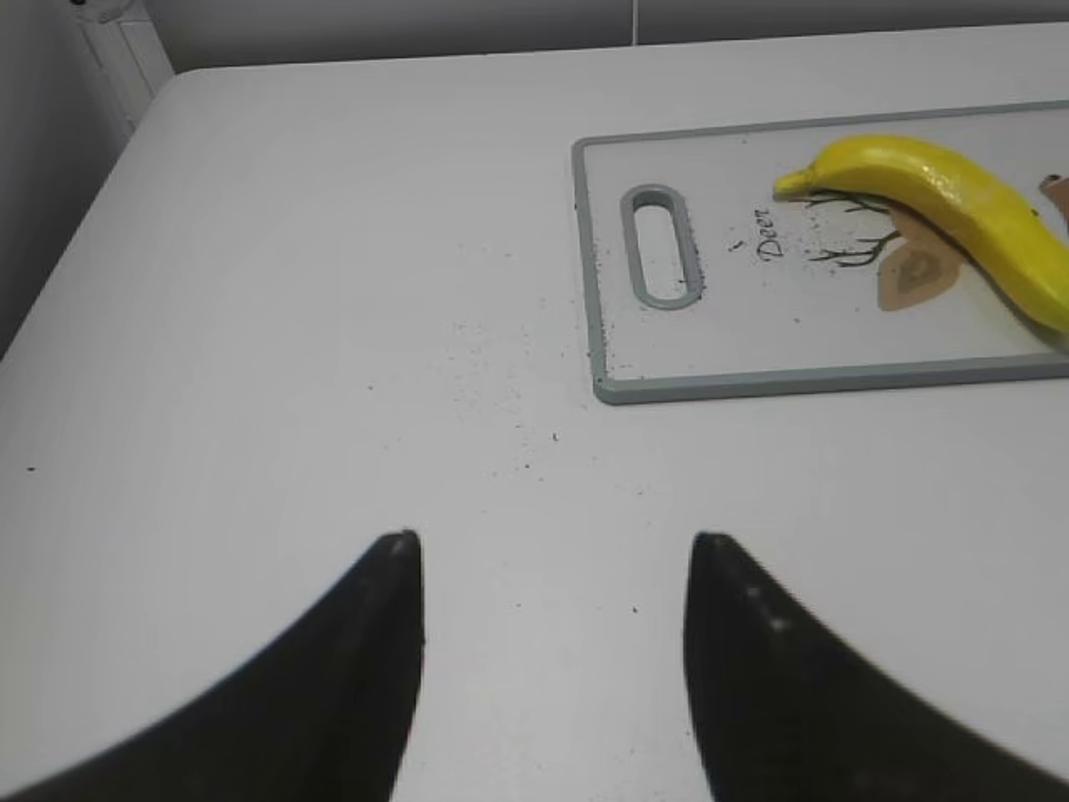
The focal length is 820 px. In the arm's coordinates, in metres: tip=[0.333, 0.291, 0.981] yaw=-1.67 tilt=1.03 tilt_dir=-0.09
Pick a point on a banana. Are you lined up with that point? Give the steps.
Banana: pixel (977, 209)
Going straight down, the gripper lands: below the image
Gap right in the image ~ 0.233 m
Gap up in the image ~ 0.305 m
Image right, in the arm's axes = (cos(yaw), sin(yaw)) = (cos(-1.67), sin(-1.67)) = (-0.099, -0.995)
Image up, in the arm's axes = (-sin(yaw), cos(yaw)) = (0.995, -0.099)
Move = gap right * image right + gap up * image up = 0.233 * (-0.099, -0.995) + 0.305 * (0.995, -0.099) = (0.280, -0.262) m
New position = tip + move = (0.333, 0.291) + (0.280, -0.262) = (0.613, 0.029) m
Distance to move = sqrt(0.280**2 + (-0.262)**2) = 0.383 m
Lined up (within 0.02 m)? 0.383 >= 0.02, so no
